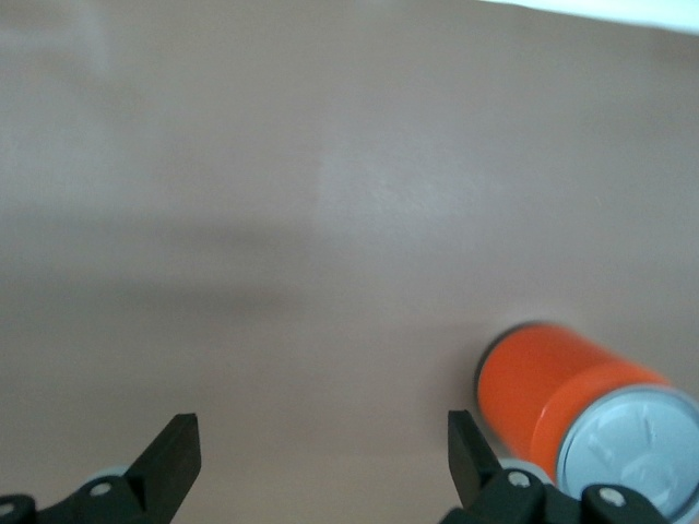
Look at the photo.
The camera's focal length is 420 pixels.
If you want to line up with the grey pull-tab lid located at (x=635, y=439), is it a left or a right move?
That's right.
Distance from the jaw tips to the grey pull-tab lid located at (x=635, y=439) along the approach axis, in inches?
The grey pull-tab lid located at (x=635, y=439): 9.1 in.
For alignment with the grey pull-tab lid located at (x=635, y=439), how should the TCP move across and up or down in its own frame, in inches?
Move 11.5 in right and 5.6 in down.
